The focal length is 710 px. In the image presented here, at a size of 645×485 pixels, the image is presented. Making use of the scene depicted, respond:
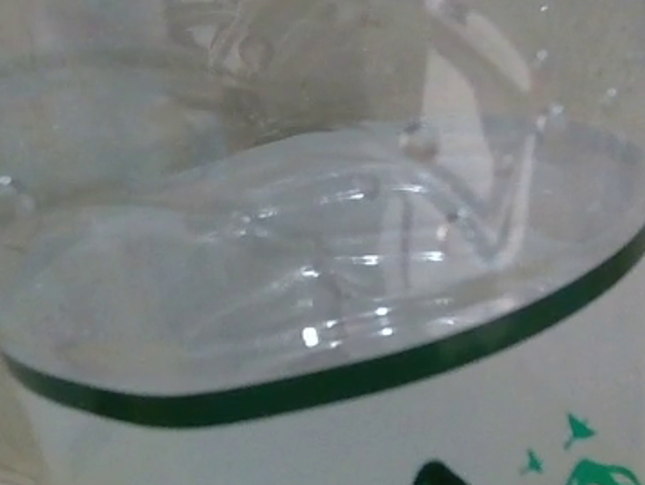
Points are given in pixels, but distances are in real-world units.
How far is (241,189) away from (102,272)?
0.072 feet

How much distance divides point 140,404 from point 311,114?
61 millimetres

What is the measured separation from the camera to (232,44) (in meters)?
0.10

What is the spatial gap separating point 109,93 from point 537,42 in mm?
67

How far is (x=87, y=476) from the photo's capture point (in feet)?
0.20

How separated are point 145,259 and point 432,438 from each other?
0.06m

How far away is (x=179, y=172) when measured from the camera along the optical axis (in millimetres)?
103

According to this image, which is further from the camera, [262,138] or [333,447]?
[262,138]

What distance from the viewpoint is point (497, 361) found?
0.05 meters

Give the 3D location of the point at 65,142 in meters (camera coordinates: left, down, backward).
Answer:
(0.034, -0.013, -0.099)

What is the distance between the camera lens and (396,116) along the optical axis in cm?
11.1

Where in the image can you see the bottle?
(360, 364)

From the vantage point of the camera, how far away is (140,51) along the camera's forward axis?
0.10 m

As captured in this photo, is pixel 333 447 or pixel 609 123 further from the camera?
pixel 609 123

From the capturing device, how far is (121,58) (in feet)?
0.32

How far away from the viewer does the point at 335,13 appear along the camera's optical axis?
0.10m

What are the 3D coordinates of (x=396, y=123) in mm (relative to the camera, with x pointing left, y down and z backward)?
(-12, -18, -111)
